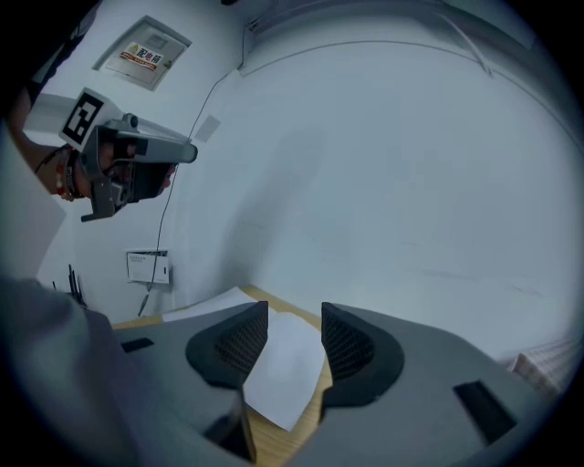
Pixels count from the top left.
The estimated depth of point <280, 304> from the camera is 49cm.
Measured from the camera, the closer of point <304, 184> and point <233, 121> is point <304, 184>.
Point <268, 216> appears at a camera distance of 55cm.
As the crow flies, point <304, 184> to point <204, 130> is 92cm.
